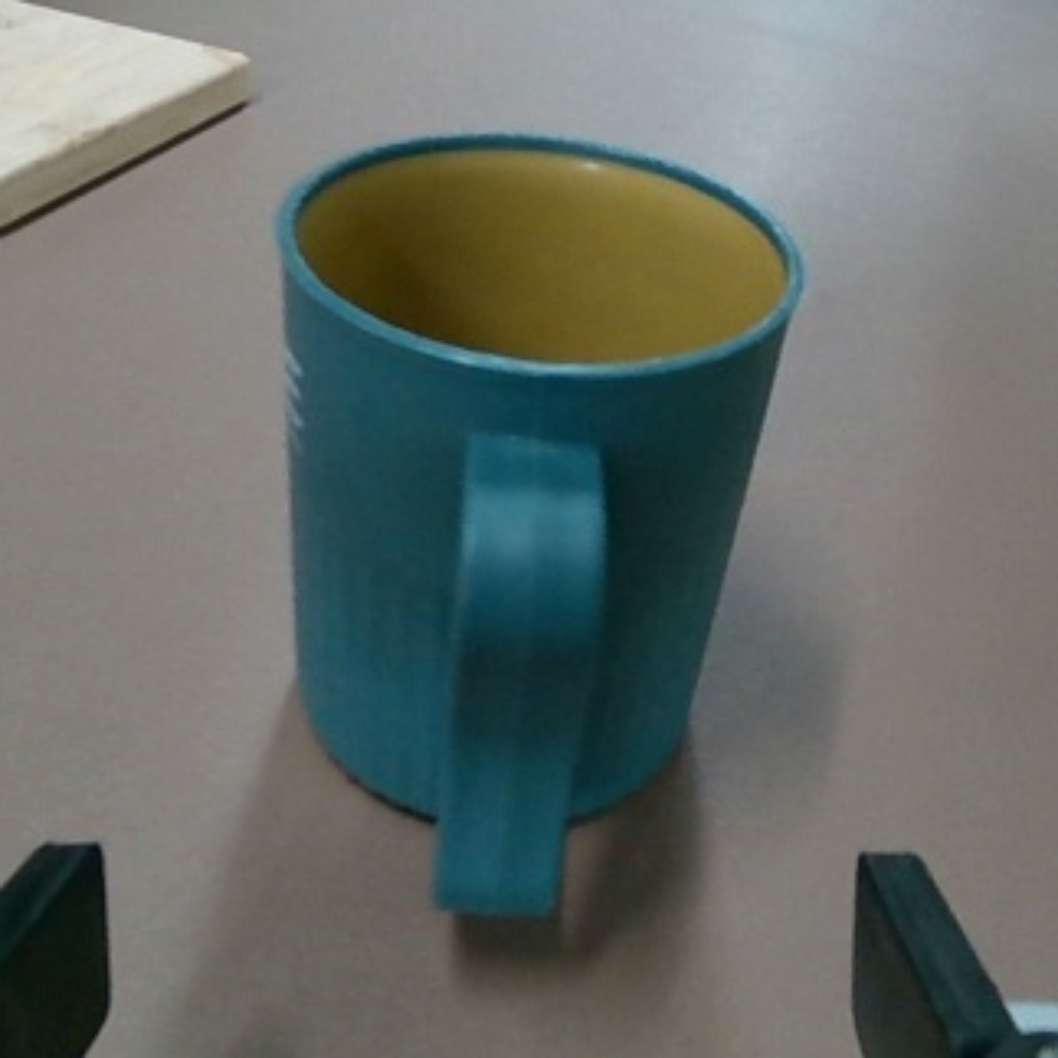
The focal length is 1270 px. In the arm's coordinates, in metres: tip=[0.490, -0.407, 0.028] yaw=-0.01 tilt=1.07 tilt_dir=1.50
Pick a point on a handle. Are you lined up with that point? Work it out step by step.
Handle: at (532, 578)
Going straight down, the gripper lands at: (472, 1027)
Error right in the image ≈ 0.003 m
Error up in the image ≈ 0.014 m
Image right, in the arm's axes = (cos(yaw), sin(yaw)) = (cos(-0.01), sin(-0.01)) = (1.000, -0.010)
Image up, in the arm's axes = (-sin(yaw), cos(yaw)) = (0.010, 1.000)
Move = error right × image right + error up × image up = 0.003 × (1.000, -0.010) + 0.014 × (0.010, 1.000) = (0.003, 0.014) m
New position = tip + move = (0.490, -0.407) + (0.003, 0.014) = (0.493, -0.393) m
Length of the move = √(0.003² + 0.014²) = 0.014 m
Lined up (within 0.02 m)? 0.014 < 0.02, so yes
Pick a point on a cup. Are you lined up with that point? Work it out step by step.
Cup: at (538, 322)
Going straight down, the gripper lands at: (472, 1027)
Error right in the image ≈ 0.004 m
Error up in the image ≈ 0.103 m
Image right, in the arm's axes = (cos(yaw), sin(yaw)) = (cos(-0.01), sin(-0.01)) = (1.000, -0.010)
Image up, in the arm's axes = (-sin(yaw), cos(yaw)) = (0.010, 1.000)
Move = error right × image right + error up × image up = 0.004 × (1.000, -0.010) + 0.103 × (0.010, 1.000) = (0.005, 0.103) m
New position = tip + move = (0.490, -0.407) + (0.005, 0.103) = (0.495, -0.304) m
Length of the move = √(0.005² + 0.103²) = 0.103 m
Lined up (within 0.02 m)? 0.103 ≥ 0.02, so no
